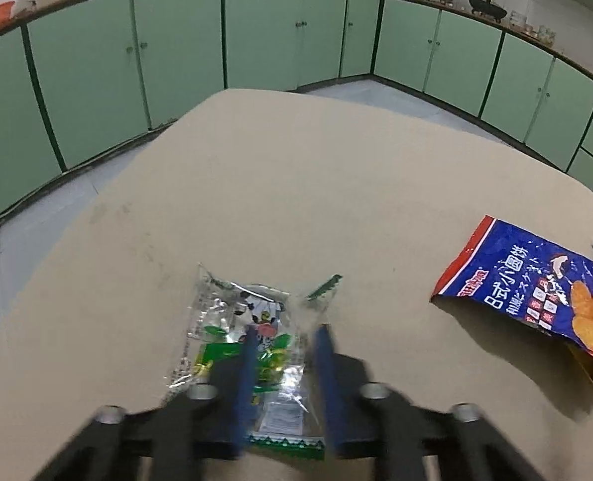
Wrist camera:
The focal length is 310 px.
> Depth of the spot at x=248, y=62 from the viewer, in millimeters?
The depth is 1328 mm.
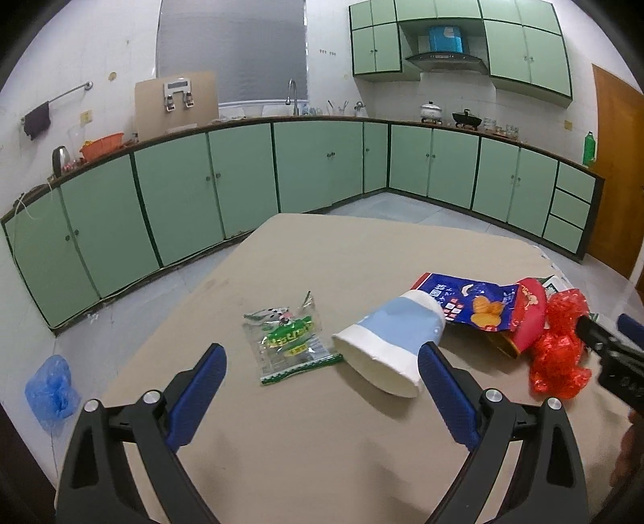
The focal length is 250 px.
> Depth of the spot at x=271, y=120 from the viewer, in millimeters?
The depth is 1269 mm.
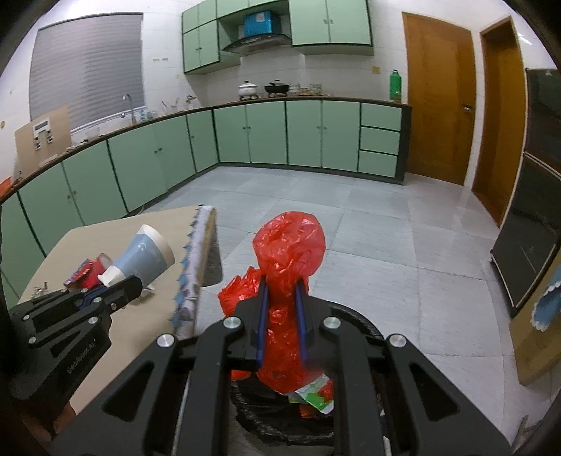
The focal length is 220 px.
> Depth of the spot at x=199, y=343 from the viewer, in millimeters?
The depth is 64 mm.
